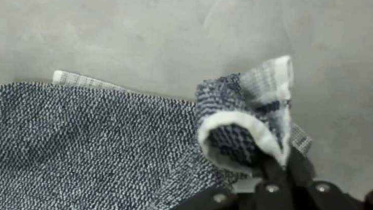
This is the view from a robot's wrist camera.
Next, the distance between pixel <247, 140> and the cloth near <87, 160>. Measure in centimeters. Looks like 18.1cm.
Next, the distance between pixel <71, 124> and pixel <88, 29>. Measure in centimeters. Looks like 9.4cm.
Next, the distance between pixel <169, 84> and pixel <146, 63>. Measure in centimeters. Looks like 2.9cm.
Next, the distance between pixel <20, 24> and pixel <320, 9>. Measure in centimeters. Looks like 27.1cm.
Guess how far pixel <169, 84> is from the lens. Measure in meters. 0.317m.
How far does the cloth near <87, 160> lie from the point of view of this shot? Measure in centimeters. About 30.4cm.
